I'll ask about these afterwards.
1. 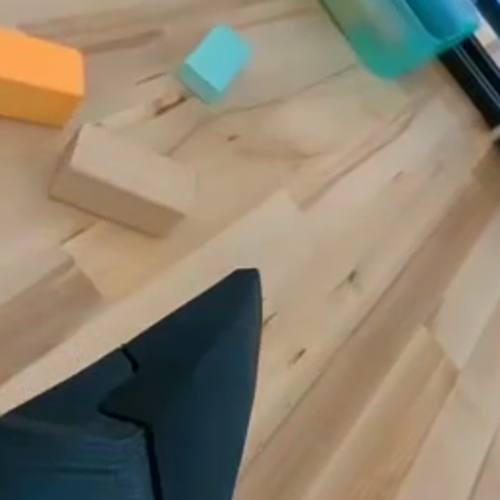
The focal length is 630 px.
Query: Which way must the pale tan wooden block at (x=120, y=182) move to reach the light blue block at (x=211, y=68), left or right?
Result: right
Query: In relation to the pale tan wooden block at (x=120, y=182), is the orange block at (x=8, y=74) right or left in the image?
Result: left
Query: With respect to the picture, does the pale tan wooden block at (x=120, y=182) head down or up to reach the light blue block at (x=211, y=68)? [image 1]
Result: up
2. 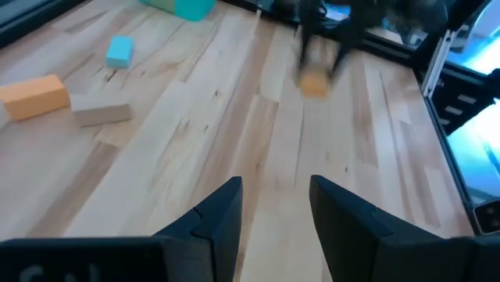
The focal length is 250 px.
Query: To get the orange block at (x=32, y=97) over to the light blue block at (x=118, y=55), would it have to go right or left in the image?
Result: right
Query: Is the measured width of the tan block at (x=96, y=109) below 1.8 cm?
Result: no
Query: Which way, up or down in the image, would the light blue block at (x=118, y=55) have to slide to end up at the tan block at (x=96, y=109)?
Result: down
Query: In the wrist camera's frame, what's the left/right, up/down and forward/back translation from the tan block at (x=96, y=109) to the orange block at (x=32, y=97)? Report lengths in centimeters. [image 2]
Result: left by 6.7 cm / up by 1.3 cm / back by 1.4 cm
